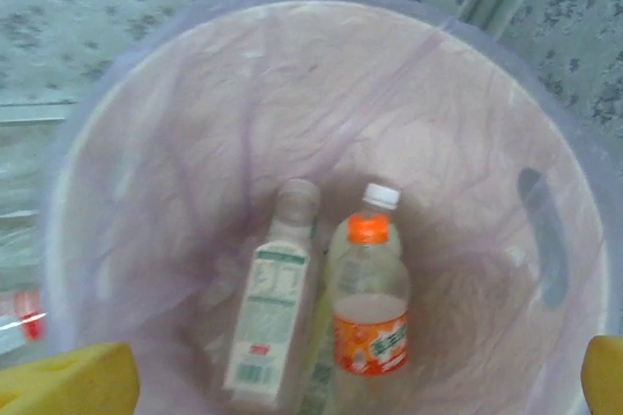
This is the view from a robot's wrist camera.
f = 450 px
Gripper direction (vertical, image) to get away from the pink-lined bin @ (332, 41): down.
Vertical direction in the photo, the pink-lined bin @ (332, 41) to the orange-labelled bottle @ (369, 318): down.
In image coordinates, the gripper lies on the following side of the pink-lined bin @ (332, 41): right.
